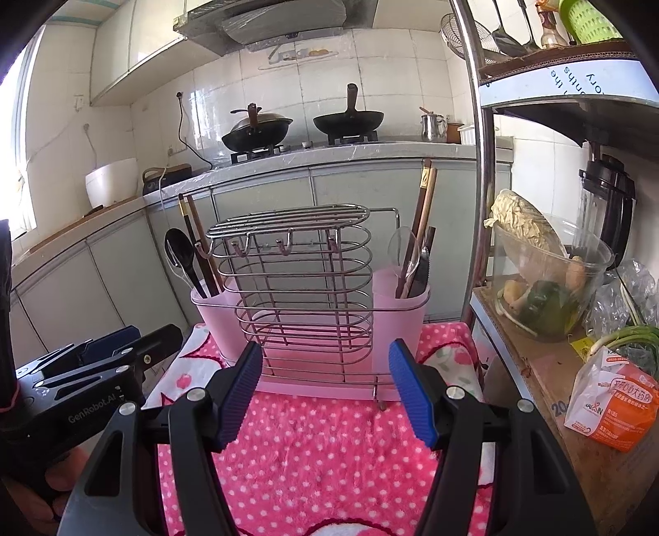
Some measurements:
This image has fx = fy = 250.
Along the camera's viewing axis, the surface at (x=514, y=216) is 300 millimetres out.
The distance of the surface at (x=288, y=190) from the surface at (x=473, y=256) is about 644 millimetres.
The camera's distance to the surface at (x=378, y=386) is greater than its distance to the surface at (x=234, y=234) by 79 millimetres.
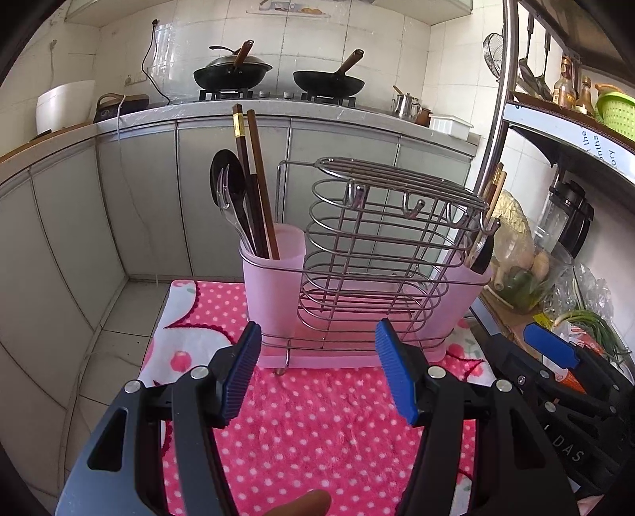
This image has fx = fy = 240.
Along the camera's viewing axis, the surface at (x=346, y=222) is 942 millimetres out.
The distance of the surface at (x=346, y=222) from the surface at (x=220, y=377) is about 901 millimetres.
